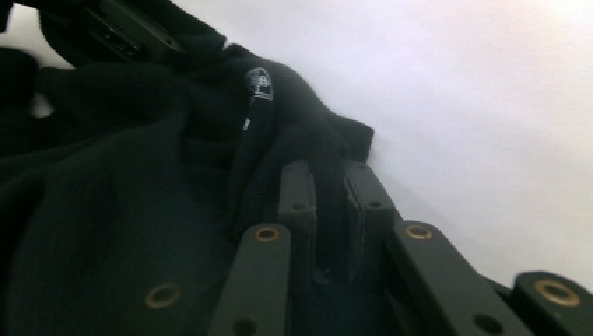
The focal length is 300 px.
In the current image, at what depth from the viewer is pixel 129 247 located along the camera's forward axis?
0.08m

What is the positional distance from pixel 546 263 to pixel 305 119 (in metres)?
0.09

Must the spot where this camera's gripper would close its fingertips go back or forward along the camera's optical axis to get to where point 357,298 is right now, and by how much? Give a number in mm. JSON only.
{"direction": "back", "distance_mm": 36}

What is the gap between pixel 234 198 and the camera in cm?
9.5

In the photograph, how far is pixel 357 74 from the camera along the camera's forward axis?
146 mm

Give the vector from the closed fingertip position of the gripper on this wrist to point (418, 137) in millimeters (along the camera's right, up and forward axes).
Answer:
(42, 21, 12)

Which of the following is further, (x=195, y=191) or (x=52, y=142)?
(x=52, y=142)

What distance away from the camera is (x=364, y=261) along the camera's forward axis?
76 mm

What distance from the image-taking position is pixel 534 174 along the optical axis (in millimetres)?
112

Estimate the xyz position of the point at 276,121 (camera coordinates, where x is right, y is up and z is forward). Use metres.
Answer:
(-0.007, 0.017, 0.108)

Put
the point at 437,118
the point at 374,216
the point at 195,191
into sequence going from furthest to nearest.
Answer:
the point at 437,118, the point at 195,191, the point at 374,216

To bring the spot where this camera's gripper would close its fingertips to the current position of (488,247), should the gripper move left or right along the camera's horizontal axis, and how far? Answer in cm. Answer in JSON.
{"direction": "right", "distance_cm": 5.5}

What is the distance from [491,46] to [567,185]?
0.08 meters

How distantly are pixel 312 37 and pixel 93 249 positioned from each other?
14.0cm

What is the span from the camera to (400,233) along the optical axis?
2.67 inches

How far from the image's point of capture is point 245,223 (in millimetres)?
91

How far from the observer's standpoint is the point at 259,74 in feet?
0.38

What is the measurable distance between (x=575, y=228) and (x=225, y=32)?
0.592 feet

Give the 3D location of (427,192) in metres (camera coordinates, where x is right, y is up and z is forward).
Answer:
(0.049, -0.009, 0.112)

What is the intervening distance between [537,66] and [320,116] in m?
0.11

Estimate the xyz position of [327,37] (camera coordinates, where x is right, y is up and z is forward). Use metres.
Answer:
(0.018, 0.071, 0.163)

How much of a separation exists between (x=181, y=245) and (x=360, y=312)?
0.164 ft

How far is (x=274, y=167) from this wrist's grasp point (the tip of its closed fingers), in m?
0.02

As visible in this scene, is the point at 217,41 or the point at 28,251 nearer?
the point at 28,251

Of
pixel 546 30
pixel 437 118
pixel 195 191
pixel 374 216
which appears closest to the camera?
pixel 374 216

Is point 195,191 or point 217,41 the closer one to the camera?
point 195,191

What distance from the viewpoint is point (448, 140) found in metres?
0.12
